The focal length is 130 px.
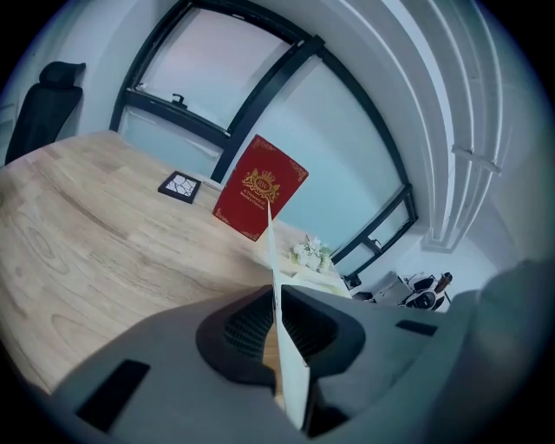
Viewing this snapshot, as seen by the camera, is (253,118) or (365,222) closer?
(253,118)

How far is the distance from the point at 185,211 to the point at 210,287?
22.8 cm

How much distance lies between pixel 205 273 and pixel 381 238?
229.5 centimetres

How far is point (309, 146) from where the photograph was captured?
845mm

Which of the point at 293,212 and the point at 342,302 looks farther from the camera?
the point at 293,212

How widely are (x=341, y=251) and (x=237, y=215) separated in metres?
1.629

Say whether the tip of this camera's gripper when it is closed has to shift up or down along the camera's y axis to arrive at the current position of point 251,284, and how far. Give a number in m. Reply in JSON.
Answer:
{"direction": "down", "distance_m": 0.096}

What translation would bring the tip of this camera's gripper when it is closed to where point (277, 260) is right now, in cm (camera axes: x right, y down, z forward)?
(0.0, 7.5, 31.7)

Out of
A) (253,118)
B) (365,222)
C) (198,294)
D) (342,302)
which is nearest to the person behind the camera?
(342,302)

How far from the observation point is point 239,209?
14.98 inches

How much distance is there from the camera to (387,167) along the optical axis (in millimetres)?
1026

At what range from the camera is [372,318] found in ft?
0.149

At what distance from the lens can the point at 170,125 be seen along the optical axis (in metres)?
0.584

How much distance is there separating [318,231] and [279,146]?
91.6 centimetres

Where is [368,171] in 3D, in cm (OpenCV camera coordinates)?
(87.1, -47.6, 102.8)

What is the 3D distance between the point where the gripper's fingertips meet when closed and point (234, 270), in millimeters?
224

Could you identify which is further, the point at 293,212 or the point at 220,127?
the point at 293,212

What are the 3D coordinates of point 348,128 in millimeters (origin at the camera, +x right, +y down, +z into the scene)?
(547, -706, 792)

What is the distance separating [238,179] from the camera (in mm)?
344

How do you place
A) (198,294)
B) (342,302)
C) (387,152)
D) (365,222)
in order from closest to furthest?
(342,302)
(198,294)
(387,152)
(365,222)

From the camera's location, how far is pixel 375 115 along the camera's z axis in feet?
2.338

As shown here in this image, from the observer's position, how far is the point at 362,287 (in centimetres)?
207.2

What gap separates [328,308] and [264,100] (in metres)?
0.889

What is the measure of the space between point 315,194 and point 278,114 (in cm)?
67.8

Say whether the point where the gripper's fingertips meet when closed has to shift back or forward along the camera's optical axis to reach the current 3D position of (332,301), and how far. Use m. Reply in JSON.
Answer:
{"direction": "back", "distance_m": 0.038}

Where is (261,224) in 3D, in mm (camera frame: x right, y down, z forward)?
(-43, 6, 396)

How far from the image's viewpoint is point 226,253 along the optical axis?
1.051 feet
